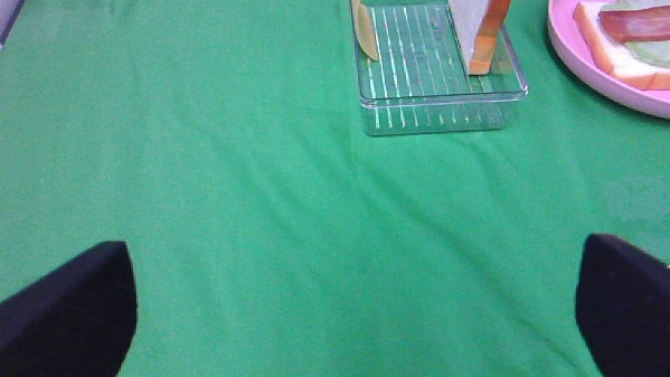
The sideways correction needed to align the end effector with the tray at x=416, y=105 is 5.3 cm to the right.
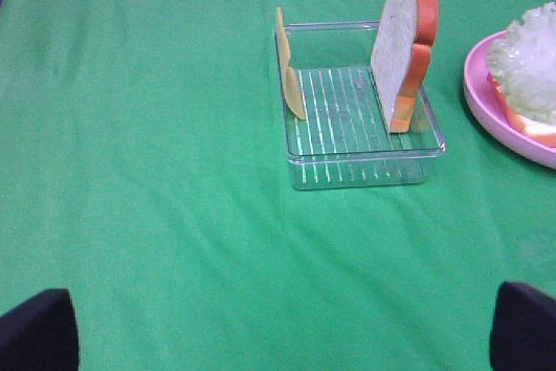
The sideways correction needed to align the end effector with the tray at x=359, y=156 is 6.8 cm to the right.
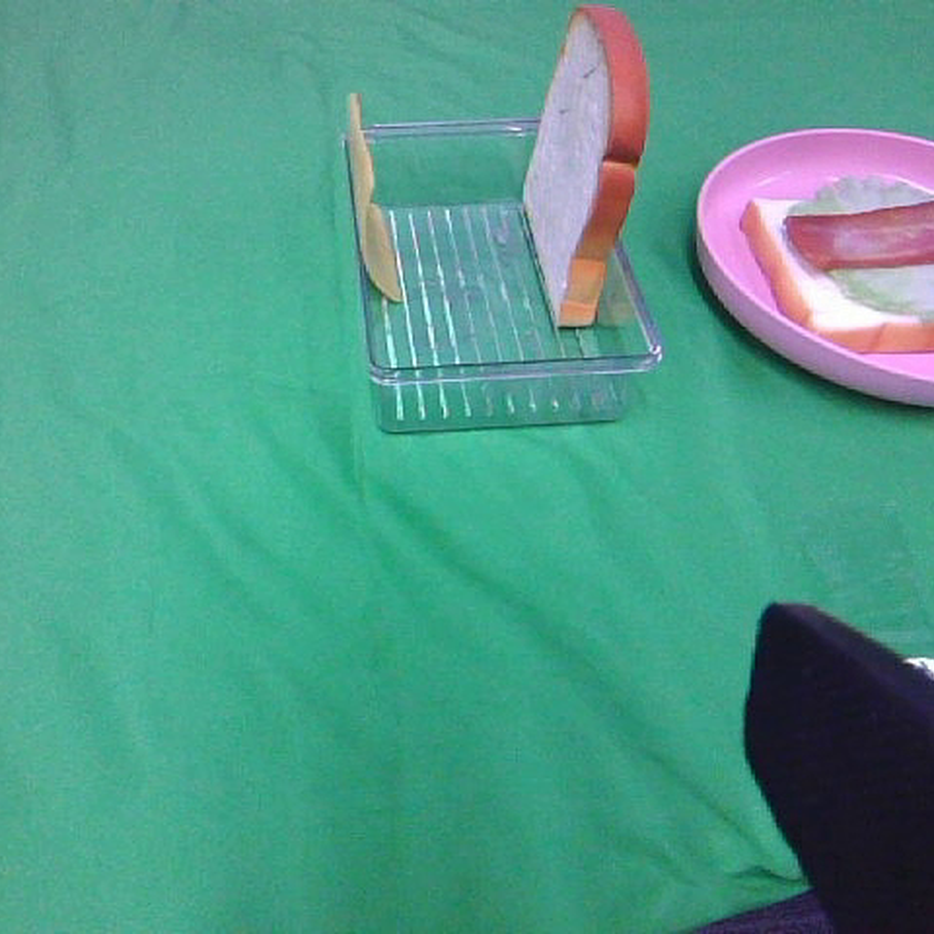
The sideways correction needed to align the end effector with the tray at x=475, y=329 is 6.5 cm to the right.
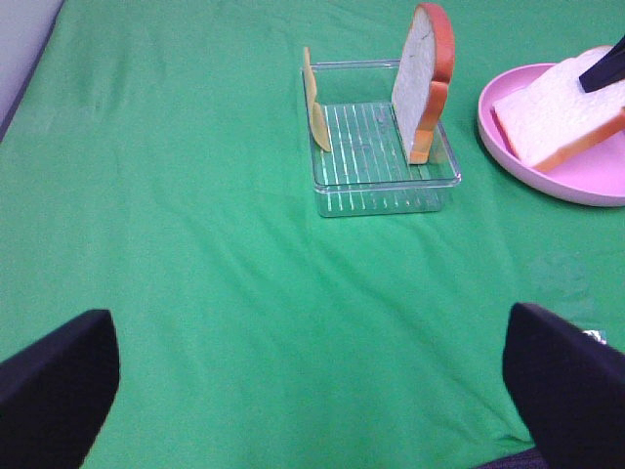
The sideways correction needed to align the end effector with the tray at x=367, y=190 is 5.6 cm to the right.
